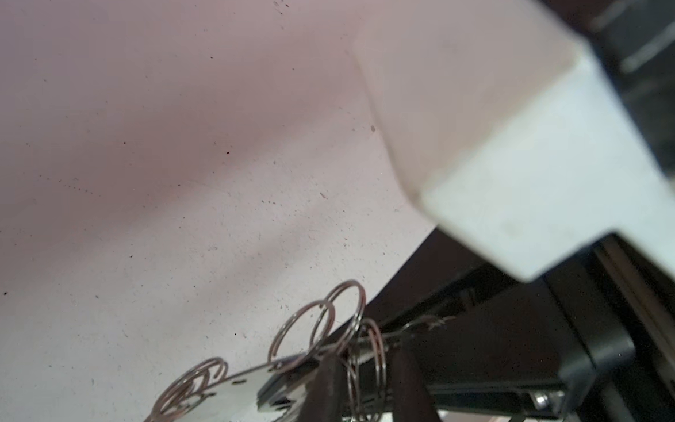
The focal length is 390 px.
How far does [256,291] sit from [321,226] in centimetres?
8.9

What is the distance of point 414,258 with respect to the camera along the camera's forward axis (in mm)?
115

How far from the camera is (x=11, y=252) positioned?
33.6 centimetres

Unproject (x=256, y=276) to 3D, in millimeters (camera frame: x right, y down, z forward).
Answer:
(-75, 55, 383)

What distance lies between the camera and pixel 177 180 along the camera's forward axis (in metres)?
0.39

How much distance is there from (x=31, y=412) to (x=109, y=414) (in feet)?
0.16

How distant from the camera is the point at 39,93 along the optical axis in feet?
1.24

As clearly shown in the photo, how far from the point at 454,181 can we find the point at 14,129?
445 millimetres

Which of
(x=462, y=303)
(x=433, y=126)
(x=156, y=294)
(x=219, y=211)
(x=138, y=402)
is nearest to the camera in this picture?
(x=433, y=126)

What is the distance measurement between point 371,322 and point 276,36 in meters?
0.44

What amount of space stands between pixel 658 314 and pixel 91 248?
387mm

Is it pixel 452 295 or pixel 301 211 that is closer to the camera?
pixel 452 295

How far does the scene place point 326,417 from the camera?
0.08 meters

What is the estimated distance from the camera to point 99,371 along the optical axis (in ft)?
1.08

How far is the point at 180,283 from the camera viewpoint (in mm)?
363

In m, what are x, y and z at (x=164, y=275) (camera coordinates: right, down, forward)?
(-0.150, 0.050, 0.362)

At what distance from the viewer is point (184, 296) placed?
0.36 m

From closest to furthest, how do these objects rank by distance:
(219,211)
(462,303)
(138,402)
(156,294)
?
(462,303) < (138,402) < (156,294) < (219,211)

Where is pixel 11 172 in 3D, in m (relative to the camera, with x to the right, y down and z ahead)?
(-0.276, -0.034, 0.351)

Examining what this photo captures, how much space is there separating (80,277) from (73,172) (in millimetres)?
90

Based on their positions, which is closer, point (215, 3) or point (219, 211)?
point (219, 211)

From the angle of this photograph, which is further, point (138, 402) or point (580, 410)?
point (138, 402)

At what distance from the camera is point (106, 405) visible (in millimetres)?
326
